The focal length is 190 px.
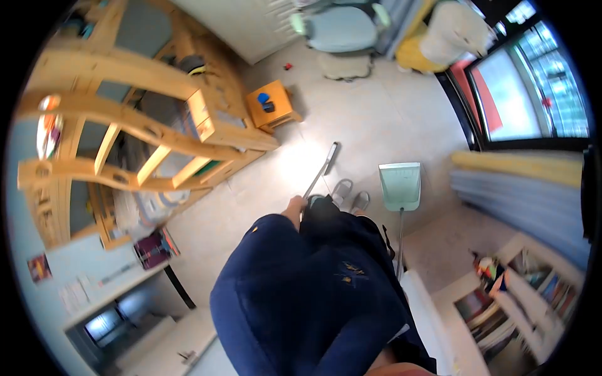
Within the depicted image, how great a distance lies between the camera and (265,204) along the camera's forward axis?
4.892 feet

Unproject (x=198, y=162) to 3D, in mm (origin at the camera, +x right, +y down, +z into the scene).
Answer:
(-588, -184, 984)

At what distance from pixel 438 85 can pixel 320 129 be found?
1.167 meters

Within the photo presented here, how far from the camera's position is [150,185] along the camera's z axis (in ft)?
4.289

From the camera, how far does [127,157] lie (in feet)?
4.507

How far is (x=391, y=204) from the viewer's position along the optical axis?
1.077 m

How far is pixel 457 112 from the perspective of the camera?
1.163 metres

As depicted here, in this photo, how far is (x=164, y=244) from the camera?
2.028m

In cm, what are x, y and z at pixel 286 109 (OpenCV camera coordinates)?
(-10.5, -57.1, 121.0)

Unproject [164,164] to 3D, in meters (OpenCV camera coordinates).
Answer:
(-1.177, -0.260, 1.334)

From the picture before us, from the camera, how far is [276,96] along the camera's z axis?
1173 millimetres

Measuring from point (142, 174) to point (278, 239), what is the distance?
37.09 inches

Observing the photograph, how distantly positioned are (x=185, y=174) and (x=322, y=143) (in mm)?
1005

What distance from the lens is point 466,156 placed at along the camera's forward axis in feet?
3.864

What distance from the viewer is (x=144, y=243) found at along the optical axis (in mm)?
1721

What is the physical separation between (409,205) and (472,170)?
842 mm

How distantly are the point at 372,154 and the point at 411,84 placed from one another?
72.6 cm
